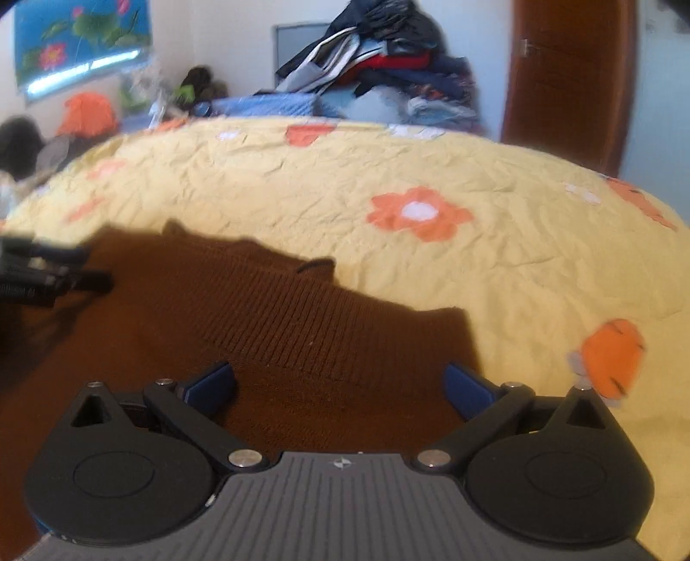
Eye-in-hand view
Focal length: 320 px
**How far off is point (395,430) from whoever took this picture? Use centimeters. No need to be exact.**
It's roughly 12 cm from the lens.

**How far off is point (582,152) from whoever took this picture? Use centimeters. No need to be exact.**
It's roughly 151 cm from the lens.

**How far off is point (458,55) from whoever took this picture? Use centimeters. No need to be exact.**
It's roughly 151 cm from the lens.

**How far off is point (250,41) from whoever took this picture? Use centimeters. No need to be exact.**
It's roughly 185 cm from the lens.

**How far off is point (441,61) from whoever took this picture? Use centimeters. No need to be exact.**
It's roughly 141 cm from the lens.

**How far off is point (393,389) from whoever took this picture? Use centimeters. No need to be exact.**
It's roughly 13 cm from the lens.

